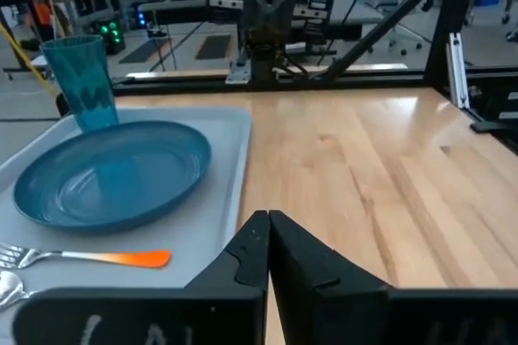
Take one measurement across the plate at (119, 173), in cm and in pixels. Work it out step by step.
True span ≈ 23.5 cm
Edges: (16, 204), (210, 155)
Span in pixels = sqrt((210 - 16)^2 + (204 - 155)^2) = 200 px
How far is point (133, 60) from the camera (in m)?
3.570
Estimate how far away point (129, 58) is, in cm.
368.4
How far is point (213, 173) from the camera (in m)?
0.435
